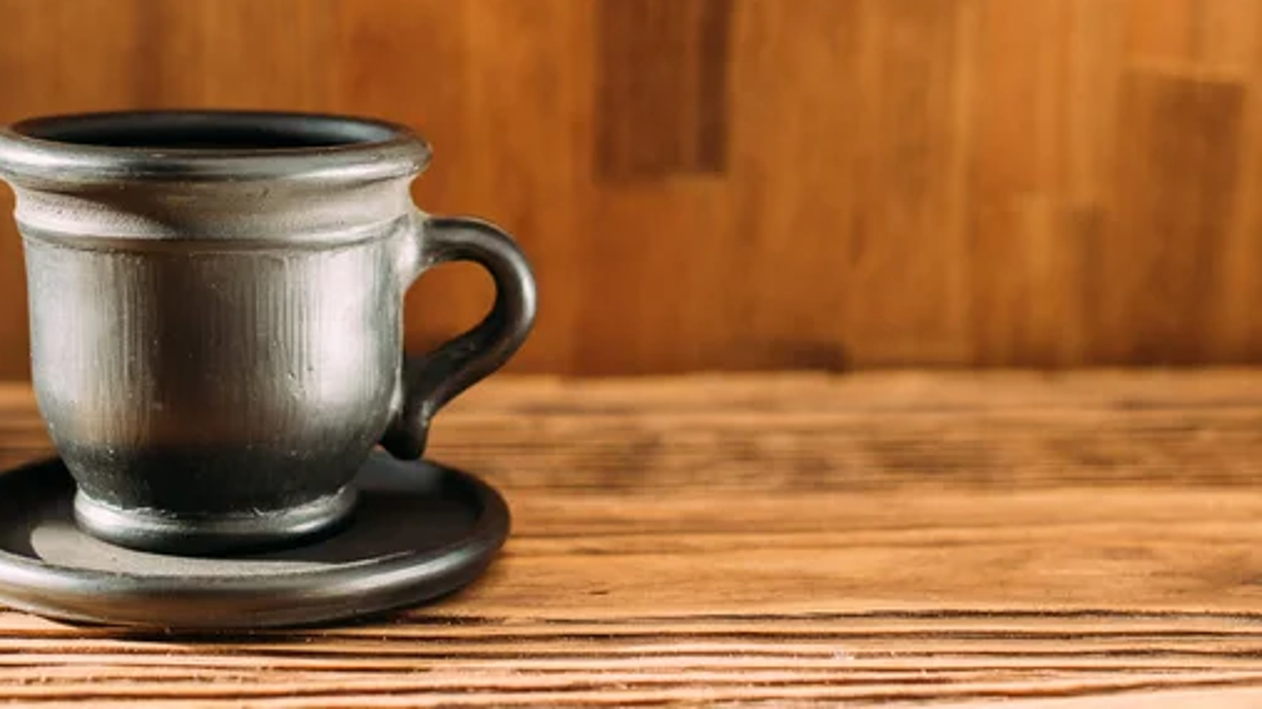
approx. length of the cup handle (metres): 0.057
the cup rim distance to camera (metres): 0.564
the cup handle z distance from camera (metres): 0.628
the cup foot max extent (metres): 0.058
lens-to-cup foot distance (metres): 0.594
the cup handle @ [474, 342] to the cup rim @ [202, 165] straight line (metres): 0.094
